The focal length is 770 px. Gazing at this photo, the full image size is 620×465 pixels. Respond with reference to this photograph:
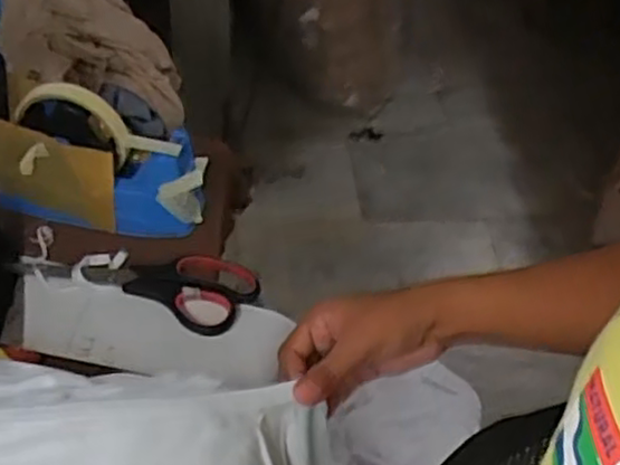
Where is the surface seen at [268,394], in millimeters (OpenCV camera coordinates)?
(-26, 102, 492)

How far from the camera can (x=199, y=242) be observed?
65.0 centimetres

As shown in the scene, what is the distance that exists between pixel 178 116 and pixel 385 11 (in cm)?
113.5

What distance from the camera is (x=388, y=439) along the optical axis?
2.829ft

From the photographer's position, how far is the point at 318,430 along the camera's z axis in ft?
1.677

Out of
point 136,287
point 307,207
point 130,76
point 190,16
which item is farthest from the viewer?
point 307,207

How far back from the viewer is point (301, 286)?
1699mm

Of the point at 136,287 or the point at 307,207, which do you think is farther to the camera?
the point at 307,207

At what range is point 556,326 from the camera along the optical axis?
1.579 feet

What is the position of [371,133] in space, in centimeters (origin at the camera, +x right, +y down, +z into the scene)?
(15.7, -25.3, 197.4)

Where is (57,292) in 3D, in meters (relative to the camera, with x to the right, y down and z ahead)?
(-0.187, 0.044, 0.580)

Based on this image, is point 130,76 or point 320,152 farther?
point 320,152

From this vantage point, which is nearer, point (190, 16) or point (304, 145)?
point (190, 16)

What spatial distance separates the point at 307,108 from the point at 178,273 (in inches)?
58.98

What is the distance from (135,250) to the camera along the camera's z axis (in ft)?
2.087

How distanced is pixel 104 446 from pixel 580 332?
0.951ft

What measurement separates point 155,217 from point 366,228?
3.941 ft

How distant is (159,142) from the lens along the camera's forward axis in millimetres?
606

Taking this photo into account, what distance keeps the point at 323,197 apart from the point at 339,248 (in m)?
0.154

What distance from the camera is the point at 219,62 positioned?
176.4cm

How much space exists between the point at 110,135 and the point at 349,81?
1489mm

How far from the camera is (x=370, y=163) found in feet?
6.271

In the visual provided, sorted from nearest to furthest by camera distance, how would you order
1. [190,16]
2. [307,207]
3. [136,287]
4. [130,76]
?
[136,287]
[130,76]
[190,16]
[307,207]
